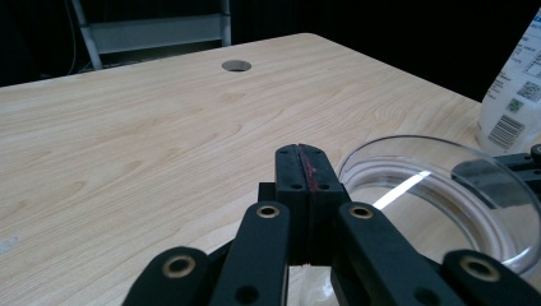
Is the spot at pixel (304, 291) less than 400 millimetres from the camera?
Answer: yep
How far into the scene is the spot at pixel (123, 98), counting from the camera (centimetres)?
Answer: Looks like 35.7 centimetres.
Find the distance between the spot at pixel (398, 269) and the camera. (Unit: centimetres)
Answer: Approximately 5.1 centimetres.
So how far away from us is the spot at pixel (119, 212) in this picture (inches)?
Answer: It's 8.8 inches away.
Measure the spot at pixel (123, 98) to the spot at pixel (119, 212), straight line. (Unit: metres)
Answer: 0.191 metres
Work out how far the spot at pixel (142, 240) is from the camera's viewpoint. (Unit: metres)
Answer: It's about 0.207 metres away.
